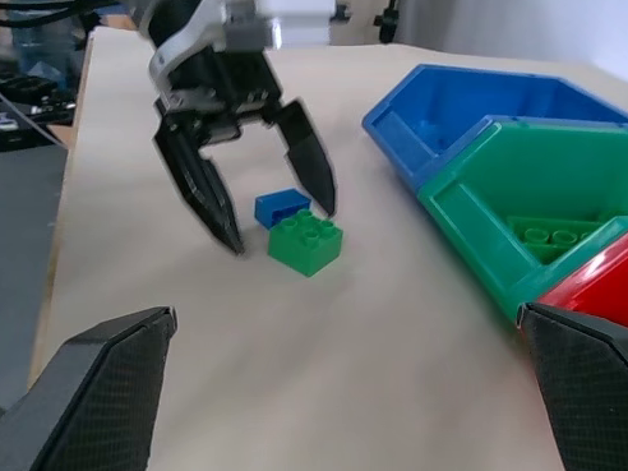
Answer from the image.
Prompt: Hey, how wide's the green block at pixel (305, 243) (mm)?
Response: 41 mm

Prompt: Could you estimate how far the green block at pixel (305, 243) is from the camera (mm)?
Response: 280 mm

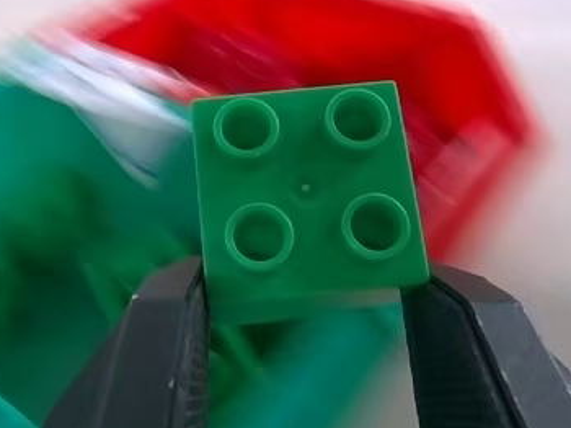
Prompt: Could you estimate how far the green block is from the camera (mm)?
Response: 95 mm

